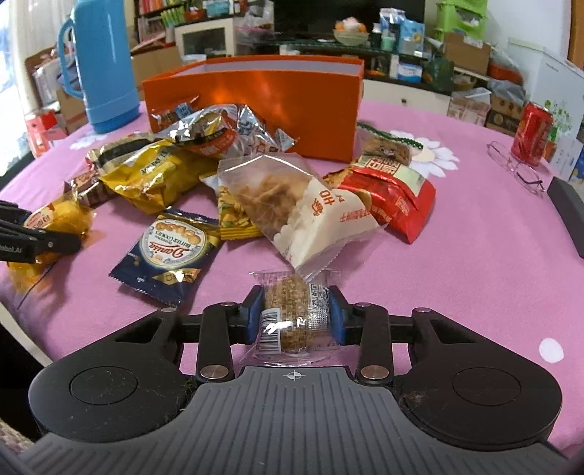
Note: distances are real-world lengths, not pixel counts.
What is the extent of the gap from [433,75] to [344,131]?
1393mm

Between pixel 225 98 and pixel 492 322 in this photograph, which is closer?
pixel 492 322

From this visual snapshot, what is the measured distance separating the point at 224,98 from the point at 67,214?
0.693 ft

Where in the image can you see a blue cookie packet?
[165, 253]

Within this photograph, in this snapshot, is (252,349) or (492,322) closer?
(252,349)

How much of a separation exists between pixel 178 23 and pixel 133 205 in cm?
202.1

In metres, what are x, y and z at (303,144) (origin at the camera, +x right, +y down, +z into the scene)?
(0.006, -0.097, 0.302)

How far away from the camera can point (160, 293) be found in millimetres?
158

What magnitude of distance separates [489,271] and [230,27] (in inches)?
74.12

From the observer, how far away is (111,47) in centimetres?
35.0

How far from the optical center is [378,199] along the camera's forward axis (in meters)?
0.217

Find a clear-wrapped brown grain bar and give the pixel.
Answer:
[294, 317]

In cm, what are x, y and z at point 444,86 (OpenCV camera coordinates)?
(82.8, -80.8, 122.8)

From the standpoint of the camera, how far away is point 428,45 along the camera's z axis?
4.480 ft

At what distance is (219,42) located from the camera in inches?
58.67

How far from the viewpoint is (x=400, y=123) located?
425mm

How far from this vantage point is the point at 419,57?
47.76 inches

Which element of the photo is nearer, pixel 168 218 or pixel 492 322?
pixel 492 322

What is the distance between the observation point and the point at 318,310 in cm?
11.9
